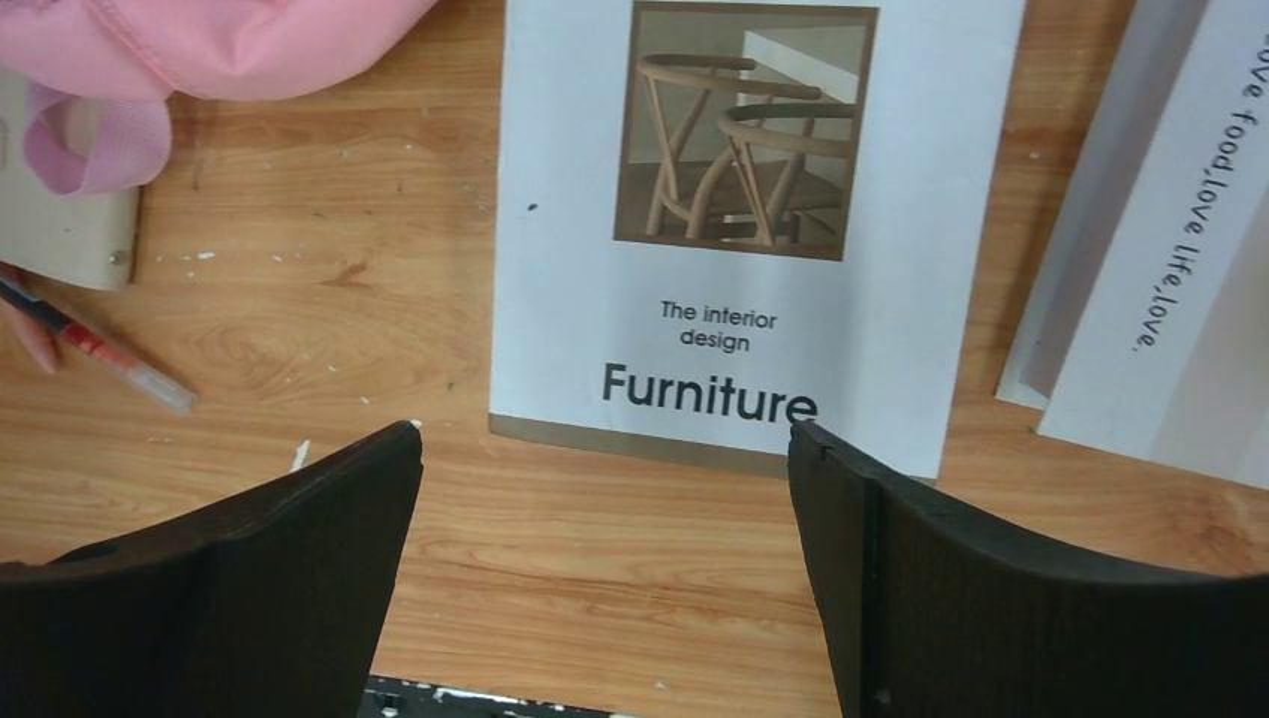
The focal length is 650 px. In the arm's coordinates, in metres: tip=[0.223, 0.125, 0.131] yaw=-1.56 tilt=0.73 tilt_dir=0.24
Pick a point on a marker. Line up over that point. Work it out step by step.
Marker: pixel (108, 352)
Spot straight below the gripper: (657, 378)
Gap right in the picture ~ -0.269 m
Gap up in the picture ~ -0.004 m
Picture right, in the arm's axes = (cos(yaw), sin(yaw)) = (cos(-1.56), sin(-1.56)) = (0.011, -1.000)
Picture up, in the arm's axes = (-sin(yaw), cos(yaw)) = (1.000, 0.011)
Move = gap right * picture right + gap up * picture up = -0.269 * (0.011, -1.000) + (-0.004) * (1.000, 0.011) = (-0.007, 0.269) m
Goal = tip + move = (0.223, 0.125) + (-0.007, 0.269) = (0.216, 0.394) m
Distance to move = sqrt((-0.007)**2 + 0.269**2) = 0.269 m
Lined up before moving (within 0.02 m)? 0.269 >= 0.02, so no
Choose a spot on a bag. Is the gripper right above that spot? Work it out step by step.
Bag: pixel (120, 53)
Spot straight below the gripper: (657, 378)
Gap right in the picture ~ -0.178 m
Gap up in the picture ~ 0.109 m
Picture right, in the arm's axes = (cos(yaw), sin(yaw)) = (cos(-1.56), sin(-1.56)) = (0.011, -1.000)
Picture up, in the arm's axes = (-sin(yaw), cos(yaw)) = (1.000, 0.011)
Move = gap right * picture right + gap up * picture up = -0.178 * (0.011, -1.000) + 0.109 * (1.000, 0.011) = (0.107, 0.179) m
Goal = tip + move = (0.223, 0.125) + (0.107, 0.179) = (0.330, 0.304) m
Distance to move = sqrt(0.107**2 + 0.179**2) = 0.209 m
Lined up (within 0.02 m)? 0.209 >= 0.02, so no
